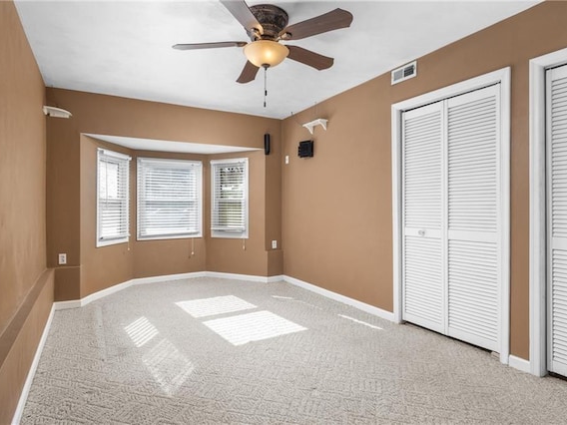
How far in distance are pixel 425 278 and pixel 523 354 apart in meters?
1.05

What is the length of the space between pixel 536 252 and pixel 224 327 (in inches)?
111

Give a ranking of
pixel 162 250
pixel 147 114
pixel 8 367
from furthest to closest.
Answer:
pixel 162 250
pixel 147 114
pixel 8 367

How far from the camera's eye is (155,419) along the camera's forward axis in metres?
2.15

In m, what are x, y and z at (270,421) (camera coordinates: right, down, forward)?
(-0.08, 1.22, 2.14)

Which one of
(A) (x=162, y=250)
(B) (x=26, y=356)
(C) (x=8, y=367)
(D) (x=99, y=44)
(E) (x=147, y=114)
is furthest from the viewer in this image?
(A) (x=162, y=250)

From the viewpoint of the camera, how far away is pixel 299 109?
5.52 m

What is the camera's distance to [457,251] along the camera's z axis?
3342mm

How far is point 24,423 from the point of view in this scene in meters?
2.10

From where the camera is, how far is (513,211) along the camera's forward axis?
9.38 feet

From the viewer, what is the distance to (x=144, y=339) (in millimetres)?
3416

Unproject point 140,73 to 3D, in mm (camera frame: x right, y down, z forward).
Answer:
(-1568, -1524, 3991)

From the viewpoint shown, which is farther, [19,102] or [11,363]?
[19,102]

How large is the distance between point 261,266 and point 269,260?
0.17 m

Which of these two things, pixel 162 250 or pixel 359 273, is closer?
pixel 359 273

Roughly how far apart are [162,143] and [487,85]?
13.5 feet

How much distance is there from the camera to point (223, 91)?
4638mm

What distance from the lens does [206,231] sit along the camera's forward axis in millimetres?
6408

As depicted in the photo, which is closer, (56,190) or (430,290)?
(430,290)

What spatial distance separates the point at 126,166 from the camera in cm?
560

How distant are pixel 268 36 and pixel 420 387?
2.72 meters

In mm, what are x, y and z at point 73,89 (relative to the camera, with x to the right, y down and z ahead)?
(-2596, -1523, 4492)

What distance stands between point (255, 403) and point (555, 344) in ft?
7.19
